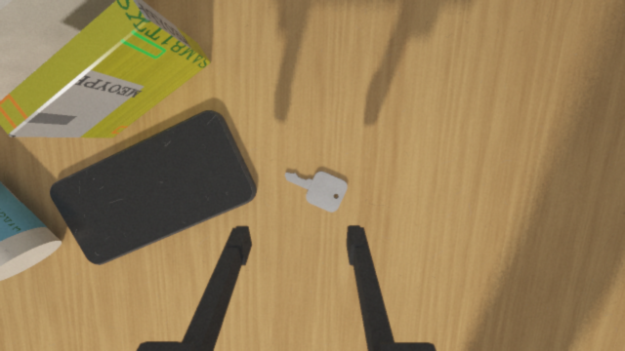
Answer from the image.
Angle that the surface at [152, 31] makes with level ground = 90°
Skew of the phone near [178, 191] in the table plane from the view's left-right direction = 23°
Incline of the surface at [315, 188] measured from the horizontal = 1°
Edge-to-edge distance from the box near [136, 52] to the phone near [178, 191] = 0.013 m
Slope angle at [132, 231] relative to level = 0°
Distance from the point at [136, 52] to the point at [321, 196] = 0.142 m
